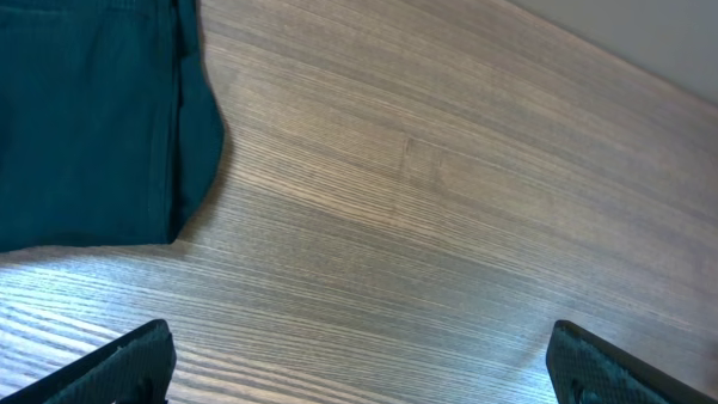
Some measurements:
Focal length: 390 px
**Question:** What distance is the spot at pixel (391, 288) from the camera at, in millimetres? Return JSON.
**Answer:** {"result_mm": 301}

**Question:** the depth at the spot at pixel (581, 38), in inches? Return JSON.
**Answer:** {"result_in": 21.0}

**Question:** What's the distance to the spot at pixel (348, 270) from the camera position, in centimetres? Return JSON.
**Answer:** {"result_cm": 29.6}

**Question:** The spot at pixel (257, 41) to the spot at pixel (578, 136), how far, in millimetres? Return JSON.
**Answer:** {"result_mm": 370}

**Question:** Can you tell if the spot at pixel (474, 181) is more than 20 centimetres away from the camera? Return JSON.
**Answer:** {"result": true}

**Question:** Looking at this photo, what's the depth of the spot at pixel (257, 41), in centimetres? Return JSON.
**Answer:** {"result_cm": 35.0}

